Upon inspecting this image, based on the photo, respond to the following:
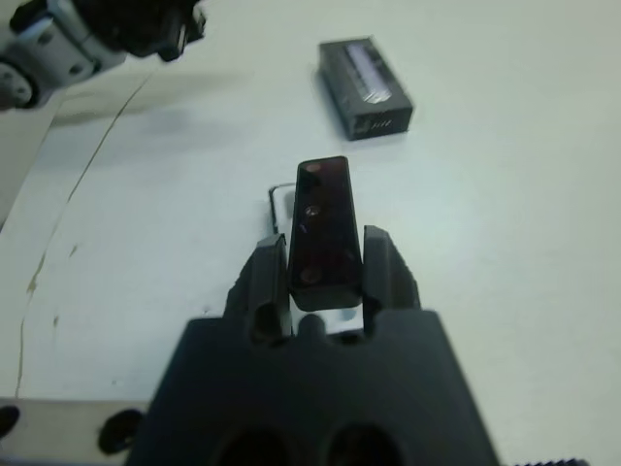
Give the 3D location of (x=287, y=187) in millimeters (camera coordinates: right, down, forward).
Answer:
(-22, -42, 195)

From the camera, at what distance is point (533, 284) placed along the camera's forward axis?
0.187 metres

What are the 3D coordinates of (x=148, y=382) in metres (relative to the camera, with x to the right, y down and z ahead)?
(-0.094, 0.072, 0.156)

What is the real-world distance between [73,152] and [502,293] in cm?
34.6

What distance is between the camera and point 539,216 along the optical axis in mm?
215

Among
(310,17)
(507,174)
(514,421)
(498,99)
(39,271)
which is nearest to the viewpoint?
(514,421)

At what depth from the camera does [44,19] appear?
7.14 inches

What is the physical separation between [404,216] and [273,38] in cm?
27.9

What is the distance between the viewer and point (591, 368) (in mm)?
162

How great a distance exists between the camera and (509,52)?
332 millimetres

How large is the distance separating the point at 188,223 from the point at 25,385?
5.03 inches

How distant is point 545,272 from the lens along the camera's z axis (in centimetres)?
19.2

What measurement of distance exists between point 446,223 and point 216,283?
165mm

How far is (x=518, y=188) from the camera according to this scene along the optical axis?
22.7 cm

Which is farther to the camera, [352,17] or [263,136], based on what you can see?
[352,17]

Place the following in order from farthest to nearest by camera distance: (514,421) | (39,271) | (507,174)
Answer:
(507,174) → (39,271) → (514,421)

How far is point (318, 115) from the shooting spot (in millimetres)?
266

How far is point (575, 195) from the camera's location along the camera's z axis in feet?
0.740

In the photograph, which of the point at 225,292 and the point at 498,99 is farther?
the point at 498,99

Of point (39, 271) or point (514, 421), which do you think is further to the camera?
point (39, 271)

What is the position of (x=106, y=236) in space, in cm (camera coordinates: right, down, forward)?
(-14.9, -0.9, 20.0)

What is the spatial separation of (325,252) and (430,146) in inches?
7.52
